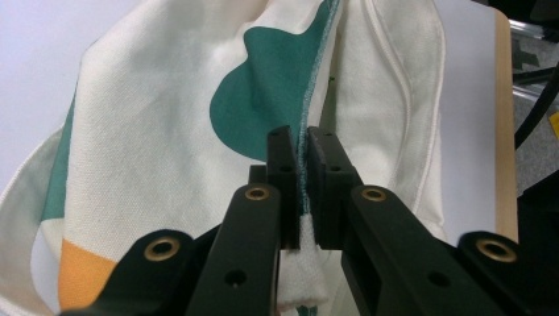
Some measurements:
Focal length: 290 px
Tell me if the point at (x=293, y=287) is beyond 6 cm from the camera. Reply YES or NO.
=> YES.
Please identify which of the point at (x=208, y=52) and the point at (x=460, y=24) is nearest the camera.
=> The point at (x=208, y=52).
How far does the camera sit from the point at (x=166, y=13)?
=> Around 17.4 cm.
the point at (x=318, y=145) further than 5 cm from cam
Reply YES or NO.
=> YES.
